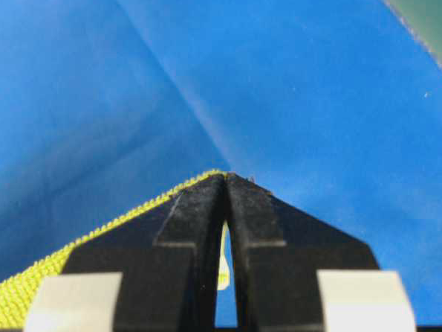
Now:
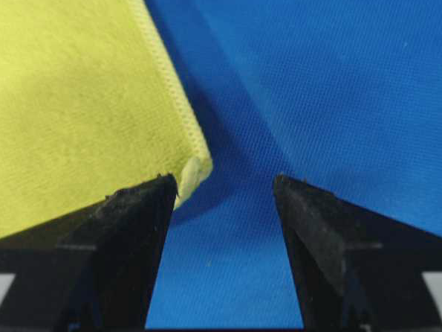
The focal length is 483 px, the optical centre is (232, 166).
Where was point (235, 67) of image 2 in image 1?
[156, 98]
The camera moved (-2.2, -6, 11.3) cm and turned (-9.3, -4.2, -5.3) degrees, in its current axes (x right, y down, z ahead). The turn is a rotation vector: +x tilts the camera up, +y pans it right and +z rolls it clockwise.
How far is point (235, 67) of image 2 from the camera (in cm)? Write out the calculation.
Match in image 1: (156, 98)
Lens distortion: small
Without the rotation = (156, 98) rotated by (9.3, 4.2, 5.3) degrees = (200, 11)
Shift in y = 11 − 67 = -56 px
Pixels from centre = 11 − 166 = -155 px
Depth = (focal length × move down − pixels from centre × move ahead) / shift = (483 × (-6) − (-155) × 11.3) / (-56) = (-2898 − (-1751.5)) / (-56) = -1146.5 / (-56) = 20.5 cm
